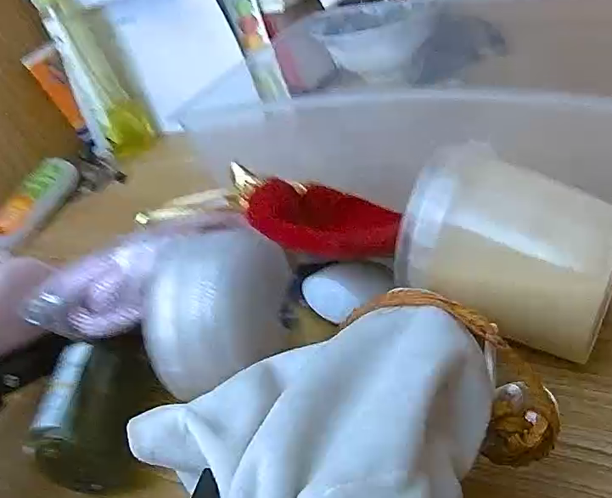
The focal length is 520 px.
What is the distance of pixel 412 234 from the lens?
0.524 feet

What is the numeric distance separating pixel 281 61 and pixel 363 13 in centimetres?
7.0

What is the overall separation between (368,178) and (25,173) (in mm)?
394

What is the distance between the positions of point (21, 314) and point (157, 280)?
94mm

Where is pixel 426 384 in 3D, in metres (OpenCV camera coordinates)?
(0.022, 0.024, 0.090)

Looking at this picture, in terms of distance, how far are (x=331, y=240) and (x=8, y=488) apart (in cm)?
19.9

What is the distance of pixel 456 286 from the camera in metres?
0.16

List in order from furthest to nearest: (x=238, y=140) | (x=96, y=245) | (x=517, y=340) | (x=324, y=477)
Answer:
(x=96, y=245) → (x=238, y=140) → (x=517, y=340) → (x=324, y=477)

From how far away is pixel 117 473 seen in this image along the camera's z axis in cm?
18.2

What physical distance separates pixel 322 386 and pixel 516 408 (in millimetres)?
51

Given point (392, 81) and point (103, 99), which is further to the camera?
point (103, 99)

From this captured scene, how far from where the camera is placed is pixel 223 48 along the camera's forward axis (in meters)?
0.40

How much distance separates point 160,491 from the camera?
0.597 ft

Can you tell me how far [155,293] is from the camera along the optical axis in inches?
6.62

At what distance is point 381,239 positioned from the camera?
0.568 ft

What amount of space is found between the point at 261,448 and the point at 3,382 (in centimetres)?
16.0

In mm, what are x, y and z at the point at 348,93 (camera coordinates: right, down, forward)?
(17, -64, 209)

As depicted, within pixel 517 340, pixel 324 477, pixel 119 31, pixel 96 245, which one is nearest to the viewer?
pixel 324 477

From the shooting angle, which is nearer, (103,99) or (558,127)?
(558,127)

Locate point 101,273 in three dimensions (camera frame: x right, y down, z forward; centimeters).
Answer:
(-7.8, 0.7, 19.0)

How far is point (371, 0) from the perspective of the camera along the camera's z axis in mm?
375

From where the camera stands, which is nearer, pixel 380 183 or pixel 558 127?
pixel 558 127

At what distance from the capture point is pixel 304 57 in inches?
13.89
